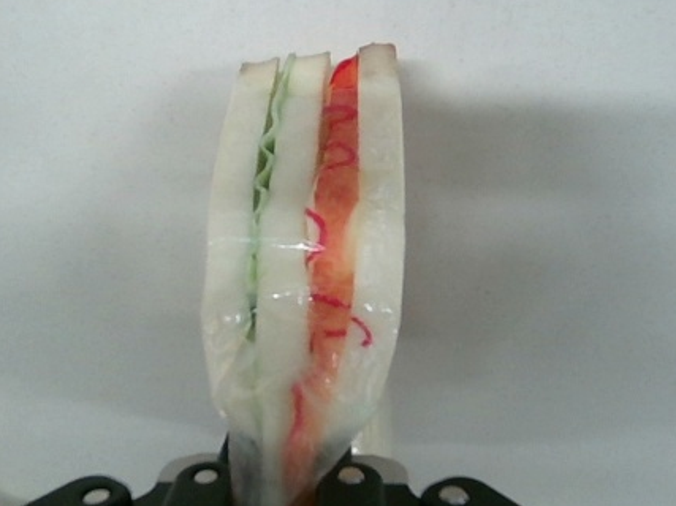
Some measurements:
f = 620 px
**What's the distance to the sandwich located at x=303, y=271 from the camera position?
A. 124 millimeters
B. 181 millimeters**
A

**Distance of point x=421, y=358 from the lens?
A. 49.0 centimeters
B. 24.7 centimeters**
B

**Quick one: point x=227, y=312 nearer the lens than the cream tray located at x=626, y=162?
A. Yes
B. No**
A

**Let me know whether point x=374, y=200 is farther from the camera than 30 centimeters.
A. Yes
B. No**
B

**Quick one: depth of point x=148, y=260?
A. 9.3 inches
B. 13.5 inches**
A

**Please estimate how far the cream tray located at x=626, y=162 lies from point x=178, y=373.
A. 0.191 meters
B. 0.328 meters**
A

